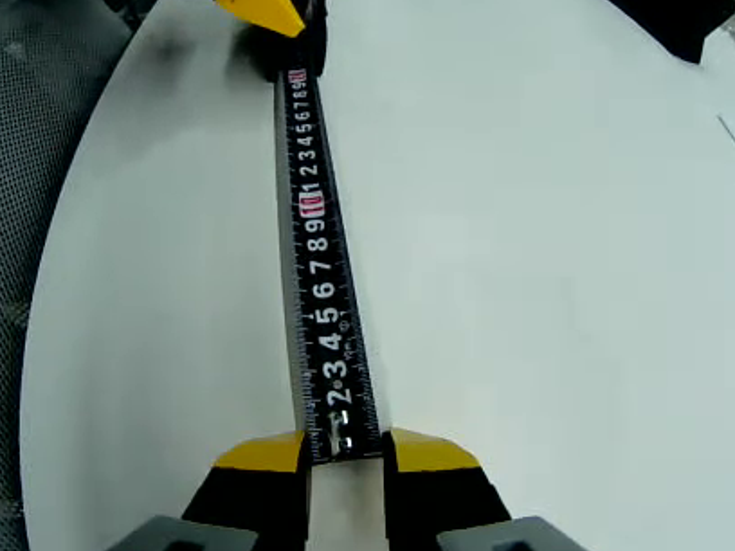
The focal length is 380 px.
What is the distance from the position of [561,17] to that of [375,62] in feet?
0.817

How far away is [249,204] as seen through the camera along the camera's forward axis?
0.173 meters

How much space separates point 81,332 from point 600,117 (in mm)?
341

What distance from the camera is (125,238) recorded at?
162mm

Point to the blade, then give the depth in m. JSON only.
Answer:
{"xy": [321, 298], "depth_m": 0.137}

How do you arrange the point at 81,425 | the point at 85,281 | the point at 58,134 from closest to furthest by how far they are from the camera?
1. the point at 81,425
2. the point at 85,281
3. the point at 58,134

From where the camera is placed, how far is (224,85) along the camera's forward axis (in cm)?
21.4

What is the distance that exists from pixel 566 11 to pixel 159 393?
0.492 m

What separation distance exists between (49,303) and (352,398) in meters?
0.158

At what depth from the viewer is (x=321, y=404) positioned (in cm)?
12.0

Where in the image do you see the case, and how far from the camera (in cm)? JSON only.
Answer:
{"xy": [314, 4], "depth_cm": 17.3}

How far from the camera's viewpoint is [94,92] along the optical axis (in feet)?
0.727

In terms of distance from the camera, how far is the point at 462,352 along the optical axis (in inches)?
5.80

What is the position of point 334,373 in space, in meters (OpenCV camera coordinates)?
(-0.011, 0.033, 0.125)

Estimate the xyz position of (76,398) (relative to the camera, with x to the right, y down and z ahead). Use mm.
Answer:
(-126, 57, 126)

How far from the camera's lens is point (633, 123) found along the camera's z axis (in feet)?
0.734

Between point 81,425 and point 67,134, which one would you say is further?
point 67,134

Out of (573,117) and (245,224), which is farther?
(573,117)

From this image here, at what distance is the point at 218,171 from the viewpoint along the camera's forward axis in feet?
0.594
